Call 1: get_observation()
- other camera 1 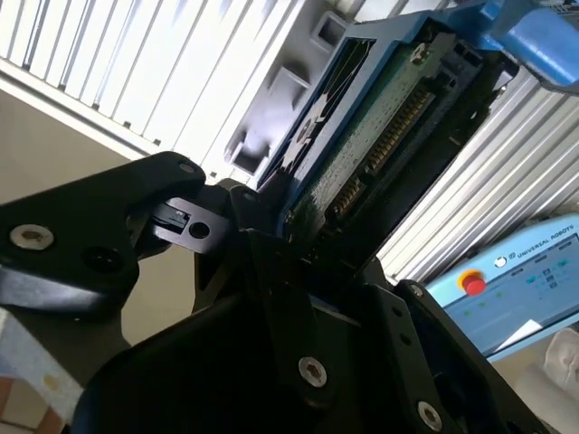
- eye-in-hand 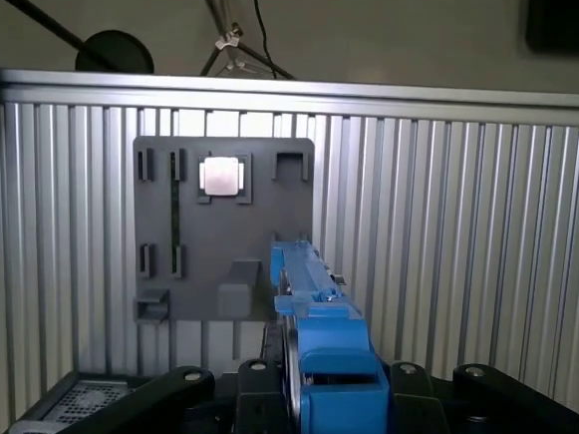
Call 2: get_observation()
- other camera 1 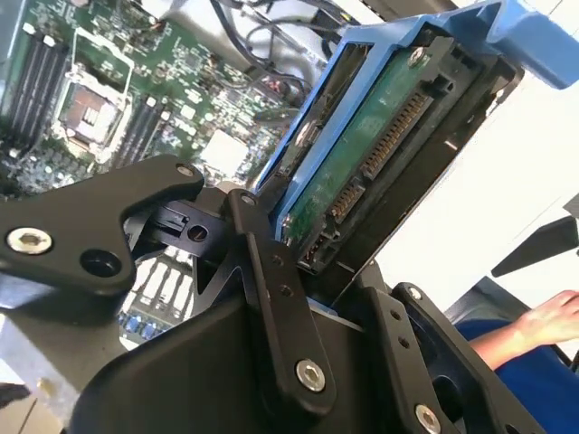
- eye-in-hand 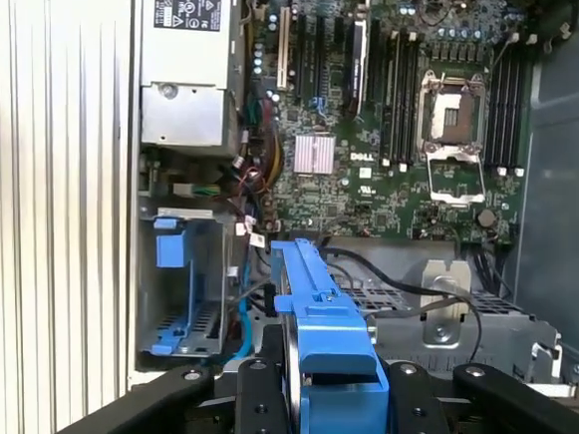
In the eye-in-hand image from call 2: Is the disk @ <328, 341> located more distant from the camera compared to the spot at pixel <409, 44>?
No
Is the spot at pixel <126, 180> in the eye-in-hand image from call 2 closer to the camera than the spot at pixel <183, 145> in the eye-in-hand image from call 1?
Yes
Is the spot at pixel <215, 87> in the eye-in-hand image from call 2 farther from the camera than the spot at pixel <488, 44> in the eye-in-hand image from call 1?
No
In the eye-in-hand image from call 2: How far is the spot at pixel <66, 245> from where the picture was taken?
Approx. 47.8 cm
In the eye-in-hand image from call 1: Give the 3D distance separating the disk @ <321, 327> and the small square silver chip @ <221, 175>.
Approx. 34.4 cm
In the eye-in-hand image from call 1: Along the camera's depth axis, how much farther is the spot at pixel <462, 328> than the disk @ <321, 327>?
Approx. 36.6 cm
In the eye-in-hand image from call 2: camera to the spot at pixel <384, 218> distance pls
Approx. 47.1 cm
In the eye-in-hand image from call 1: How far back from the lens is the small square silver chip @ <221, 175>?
Approx. 44.1 cm
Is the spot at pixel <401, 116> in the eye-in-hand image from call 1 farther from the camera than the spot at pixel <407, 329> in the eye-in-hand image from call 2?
Yes
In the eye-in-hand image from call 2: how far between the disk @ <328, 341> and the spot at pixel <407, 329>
Approx. 31.7 cm
